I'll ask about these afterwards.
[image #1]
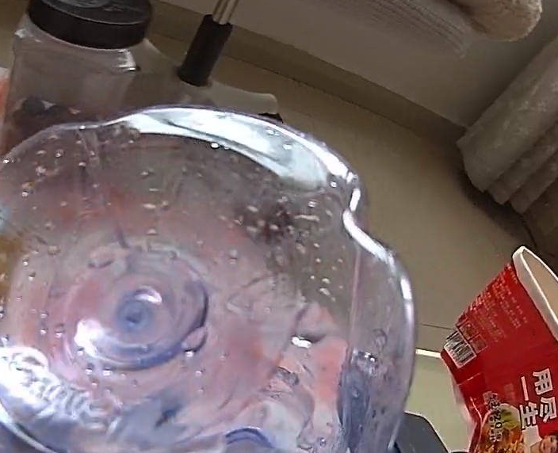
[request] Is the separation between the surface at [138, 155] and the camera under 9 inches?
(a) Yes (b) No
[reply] a
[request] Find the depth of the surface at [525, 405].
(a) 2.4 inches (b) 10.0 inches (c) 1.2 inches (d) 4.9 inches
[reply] b
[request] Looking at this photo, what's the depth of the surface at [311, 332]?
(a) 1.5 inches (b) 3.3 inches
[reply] b
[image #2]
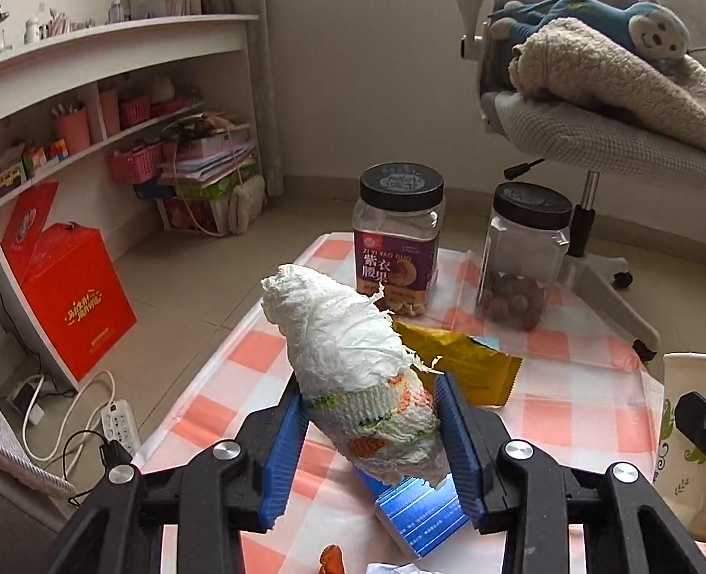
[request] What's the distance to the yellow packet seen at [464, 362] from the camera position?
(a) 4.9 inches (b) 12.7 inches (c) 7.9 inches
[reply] b
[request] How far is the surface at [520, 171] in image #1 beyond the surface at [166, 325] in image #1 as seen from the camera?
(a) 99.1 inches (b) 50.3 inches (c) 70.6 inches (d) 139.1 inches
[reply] b
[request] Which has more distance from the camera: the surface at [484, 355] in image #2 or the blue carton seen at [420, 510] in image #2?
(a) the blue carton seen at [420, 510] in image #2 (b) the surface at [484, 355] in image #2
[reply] b
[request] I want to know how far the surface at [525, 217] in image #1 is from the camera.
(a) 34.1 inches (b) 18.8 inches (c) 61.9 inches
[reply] c
